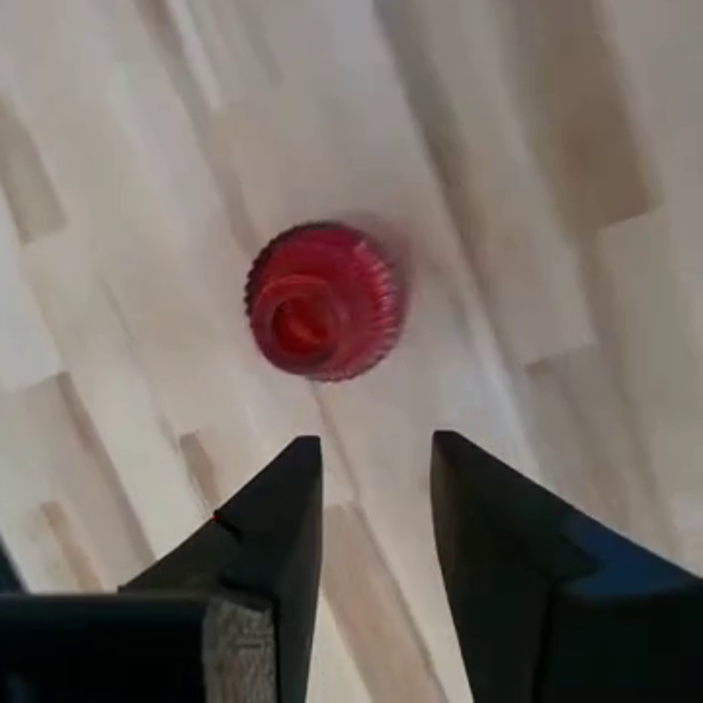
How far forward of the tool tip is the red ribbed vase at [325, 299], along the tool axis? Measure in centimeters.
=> 10
